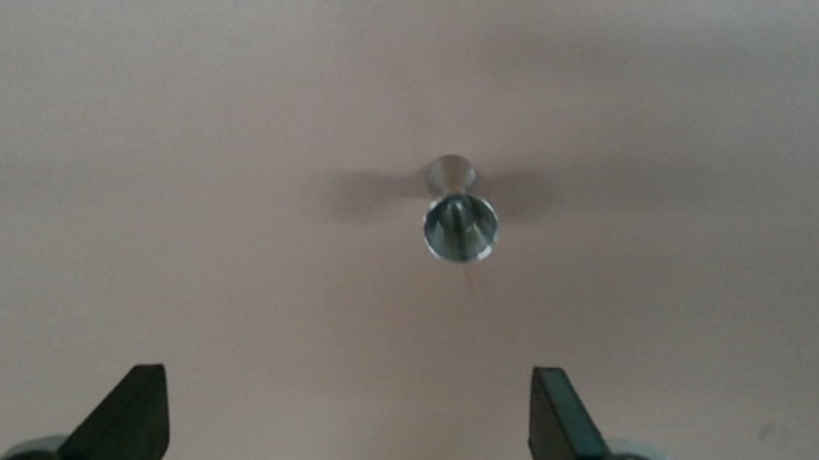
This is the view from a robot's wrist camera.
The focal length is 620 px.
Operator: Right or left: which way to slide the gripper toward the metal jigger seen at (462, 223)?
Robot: right
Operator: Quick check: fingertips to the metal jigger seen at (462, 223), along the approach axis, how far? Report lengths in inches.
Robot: 9.1
